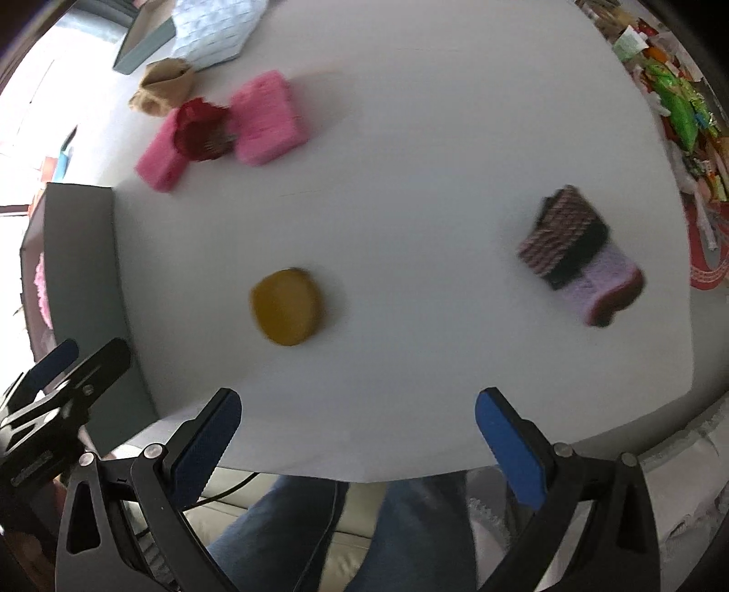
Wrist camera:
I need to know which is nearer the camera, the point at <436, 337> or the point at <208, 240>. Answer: The point at <436, 337>
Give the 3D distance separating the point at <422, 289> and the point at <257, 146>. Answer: 131 millimetres
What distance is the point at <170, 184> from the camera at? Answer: 172 millimetres
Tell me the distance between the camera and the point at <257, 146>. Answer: 143 millimetres
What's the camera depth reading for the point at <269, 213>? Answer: 157 millimetres
